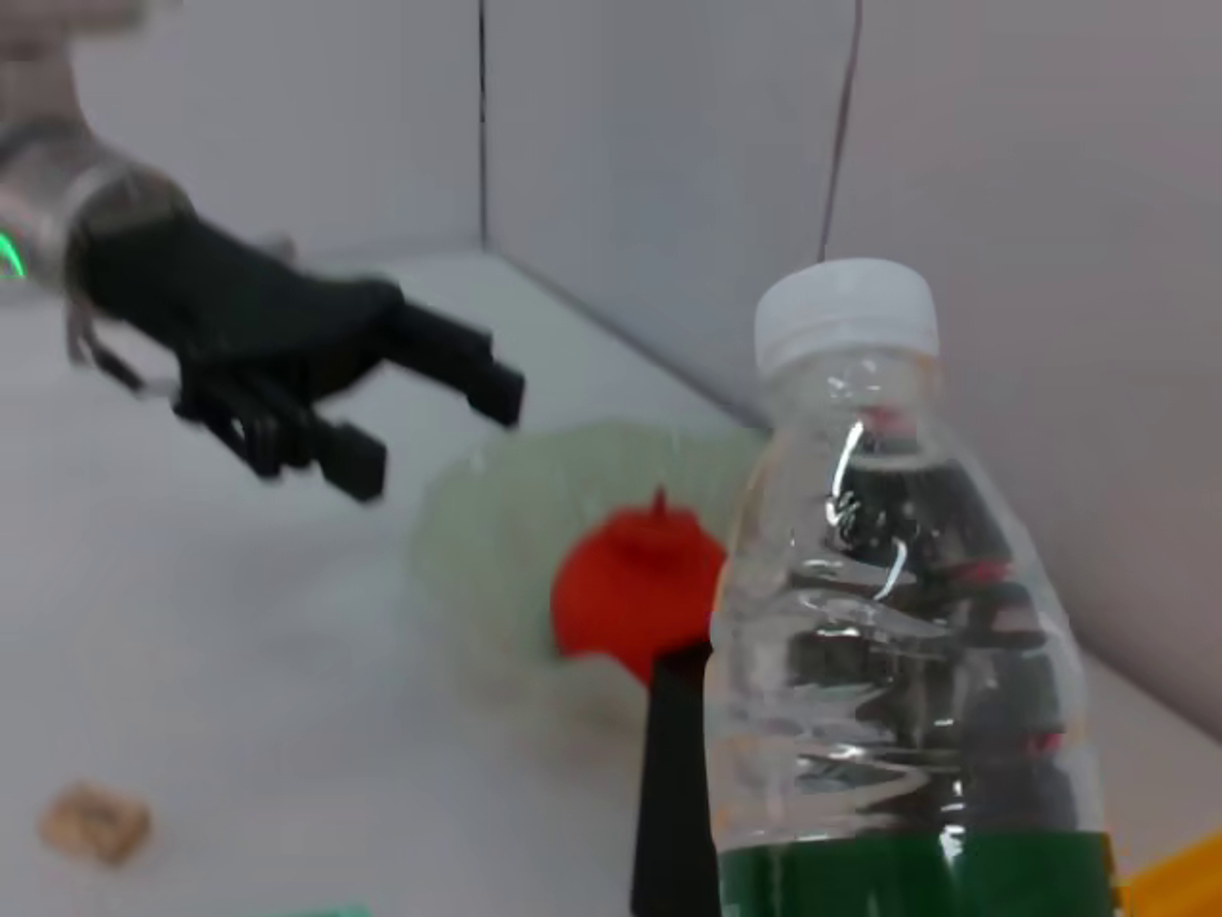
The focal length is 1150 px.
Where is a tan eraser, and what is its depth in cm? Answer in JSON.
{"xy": [90, 822], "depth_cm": 41.9}
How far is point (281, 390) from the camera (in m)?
0.404
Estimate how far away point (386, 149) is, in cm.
94.9
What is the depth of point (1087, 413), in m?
0.564
